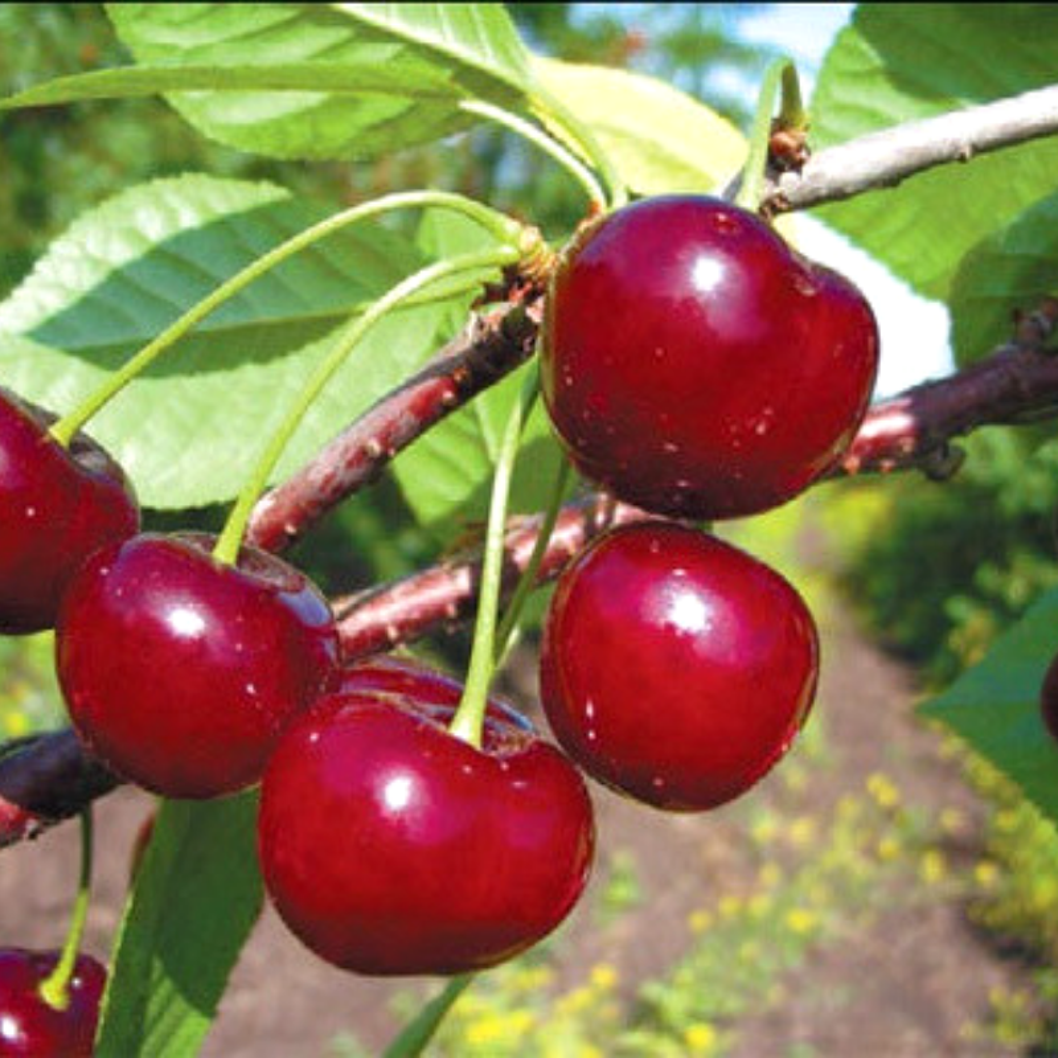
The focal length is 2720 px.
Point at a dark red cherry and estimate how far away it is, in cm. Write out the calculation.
Pixel: (418, 837)
Endpoints: (262, 811), (587, 866)
Size in the image = sqrt((587 - 262)**2 + (866 - 811)**2) = 330 px
Actual size ~ 2.2 cm
Depth = focal length * actual size / size in the image = 2720 * 2.2 / 330 = 18.1 cm
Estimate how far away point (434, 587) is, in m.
0.234
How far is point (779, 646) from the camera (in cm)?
18.7
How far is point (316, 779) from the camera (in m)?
0.181
